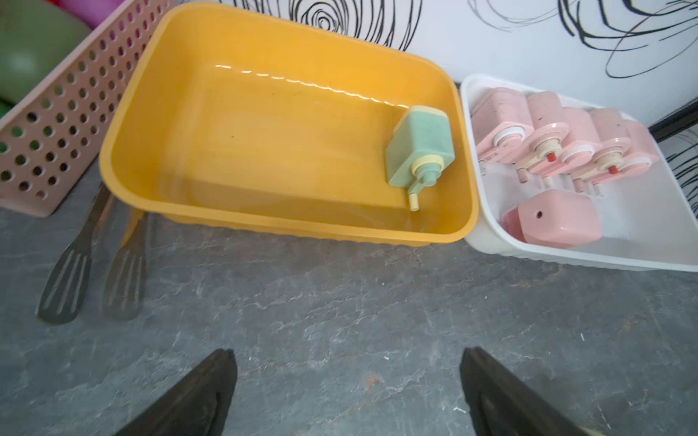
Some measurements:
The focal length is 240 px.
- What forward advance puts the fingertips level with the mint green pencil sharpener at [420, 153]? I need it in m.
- 0.204 m
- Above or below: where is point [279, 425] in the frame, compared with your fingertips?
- Below
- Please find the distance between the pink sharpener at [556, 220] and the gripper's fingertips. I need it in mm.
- 303 mm
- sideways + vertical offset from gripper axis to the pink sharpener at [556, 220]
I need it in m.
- Right: 0.238 m, then down: 0.036 m
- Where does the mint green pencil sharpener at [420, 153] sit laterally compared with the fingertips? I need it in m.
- Right: 0.080 m
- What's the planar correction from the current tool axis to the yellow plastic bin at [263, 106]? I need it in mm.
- Left: 112 mm, then up: 68 mm
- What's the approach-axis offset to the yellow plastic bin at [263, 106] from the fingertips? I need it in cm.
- 29.3 cm
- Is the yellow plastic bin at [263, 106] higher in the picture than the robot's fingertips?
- Yes
